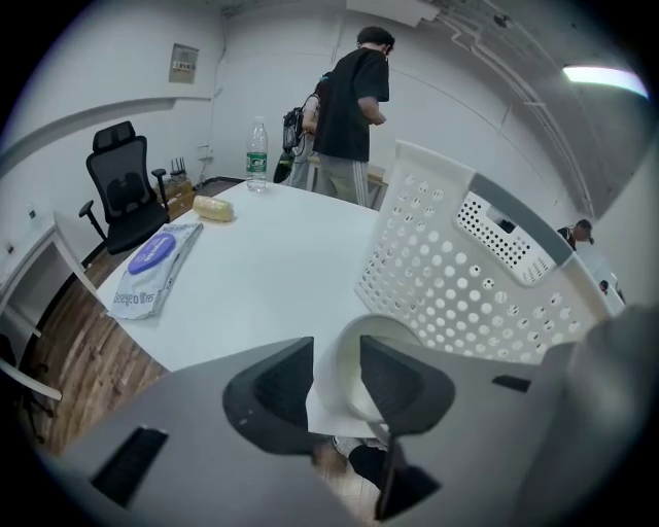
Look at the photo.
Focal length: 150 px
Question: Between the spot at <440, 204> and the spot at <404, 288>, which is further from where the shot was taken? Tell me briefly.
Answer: I think the spot at <404, 288>.

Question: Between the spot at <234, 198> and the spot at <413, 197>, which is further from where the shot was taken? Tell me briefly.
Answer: I think the spot at <234, 198>.

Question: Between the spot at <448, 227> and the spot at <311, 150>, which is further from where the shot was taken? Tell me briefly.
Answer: I think the spot at <311, 150>.

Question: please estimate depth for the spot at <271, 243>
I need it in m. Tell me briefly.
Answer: 0.290m or so.

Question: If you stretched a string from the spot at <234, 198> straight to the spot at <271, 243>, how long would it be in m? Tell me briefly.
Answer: That's roughly 0.252m.

